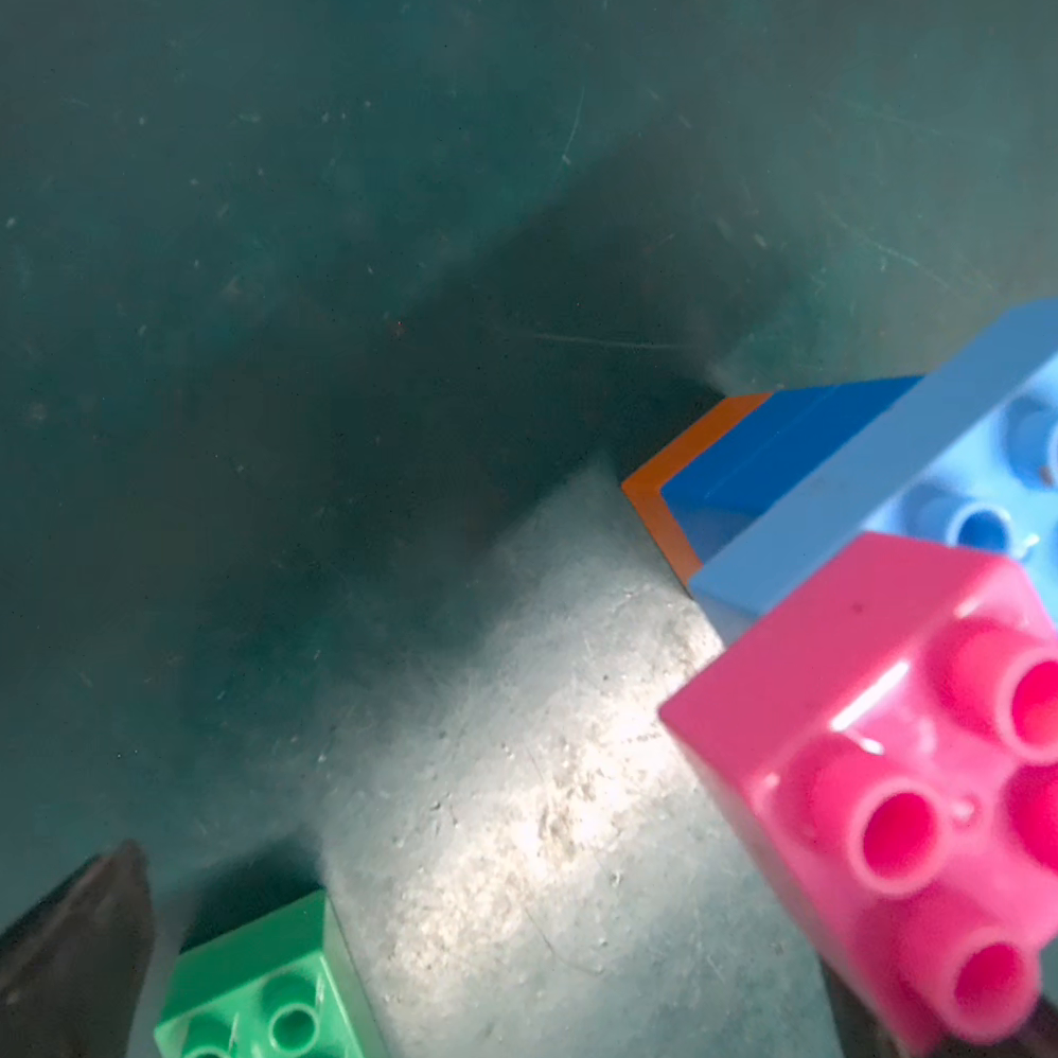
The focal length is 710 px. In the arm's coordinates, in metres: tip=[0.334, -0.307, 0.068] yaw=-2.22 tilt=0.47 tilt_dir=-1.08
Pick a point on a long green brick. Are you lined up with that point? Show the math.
Long green brick: at (270, 1037)
Where the gripper would land: (437, 750)
Error right in the image ≈ -0.033 m
Error up in the image ≈ -0.038 m
Image right, in the arm's axes = (cos(yaw), sin(yaw)) = (cos(-2.22), sin(-2.22)) = (-0.605, -0.797)
Image up, in the arm's axes = (-sin(yaw), cos(yaw)) = (0.797, -0.605)
Move = error right * image right + error up * image up = -0.033 * (-0.605, -0.797) + (-0.038) * (0.797, -0.605) = (-0.010, 0.049) m
New position = tip + move = (0.334, -0.307) + (-0.010, 0.049) = (0.324, -0.258) m
Distance to move = sqrt((-0.010)^2 + 0.049^2) = 0.050 m
Lined up (within 0.02 m)? 0.050 >= 0.02, so no
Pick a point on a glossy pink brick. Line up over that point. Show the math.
Glossy pink brick: at (893, 732)
Where the gripper would land: (437, 750)
Error right in the image ≈ 0.027 m
Error up in the image ≈ 0.034 m
Image right, in the arm's axes = (cos(yaw), sin(yaw)) = (cos(-2.22), sin(-2.22)) = (-0.605, -0.797)
Image up, in the arm's axes = (-sin(yaw), cos(yaw)) = (0.797, -0.605)
Move = error right * image right + error up * image up = 0.027 * (-0.605, -0.797) + 0.034 * (0.797, -0.605) = (0.011, -0.042) m
New position = tip + move = (0.334, -0.307) + (0.011, -0.042) = (0.345, -0.349) m
Distance to move = sqrt(0.011^2 + (-0.042)^2) = 0.043 m
Lined up already (within 0.02 m)? 0.043 >= 0.02, so no
